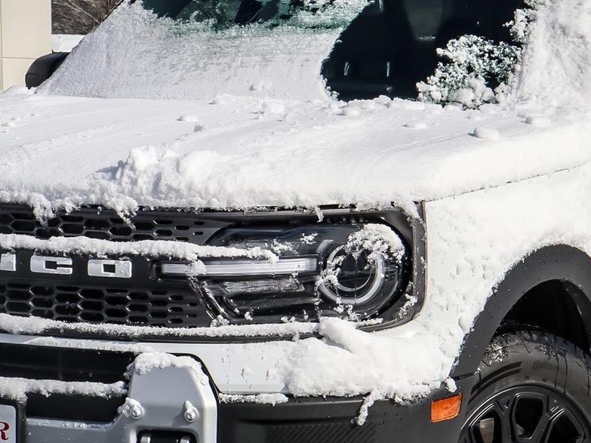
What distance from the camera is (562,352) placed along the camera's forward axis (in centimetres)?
274

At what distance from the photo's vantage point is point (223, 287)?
7.61 ft

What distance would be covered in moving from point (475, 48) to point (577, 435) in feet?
3.89

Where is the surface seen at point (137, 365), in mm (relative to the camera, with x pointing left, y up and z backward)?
(327, -299, -2270)

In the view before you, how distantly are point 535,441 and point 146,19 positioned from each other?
216 cm

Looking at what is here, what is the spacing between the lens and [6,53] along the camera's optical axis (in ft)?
57.2

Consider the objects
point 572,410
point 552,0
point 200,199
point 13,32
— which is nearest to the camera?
point 200,199

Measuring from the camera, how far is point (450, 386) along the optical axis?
2.34 meters

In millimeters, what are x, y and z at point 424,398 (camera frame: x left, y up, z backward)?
(-272, -373, -2290)

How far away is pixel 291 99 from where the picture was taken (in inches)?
128

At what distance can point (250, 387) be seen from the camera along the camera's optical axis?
223 centimetres

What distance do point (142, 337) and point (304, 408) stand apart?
38 centimetres

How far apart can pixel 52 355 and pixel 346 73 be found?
136 centimetres

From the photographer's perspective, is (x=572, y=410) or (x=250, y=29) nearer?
(x=572, y=410)

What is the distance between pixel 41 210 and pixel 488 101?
1.36m

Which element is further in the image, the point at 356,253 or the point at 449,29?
the point at 449,29

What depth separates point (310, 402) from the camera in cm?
223

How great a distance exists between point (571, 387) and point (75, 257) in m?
1.27

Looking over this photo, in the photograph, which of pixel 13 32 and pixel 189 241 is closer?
pixel 189 241

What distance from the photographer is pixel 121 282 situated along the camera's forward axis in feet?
7.64

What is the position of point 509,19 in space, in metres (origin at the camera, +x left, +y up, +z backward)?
(-0.65, 0.61, -3.29)

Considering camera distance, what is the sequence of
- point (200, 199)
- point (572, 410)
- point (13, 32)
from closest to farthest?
point (200, 199)
point (572, 410)
point (13, 32)

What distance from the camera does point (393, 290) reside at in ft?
7.69
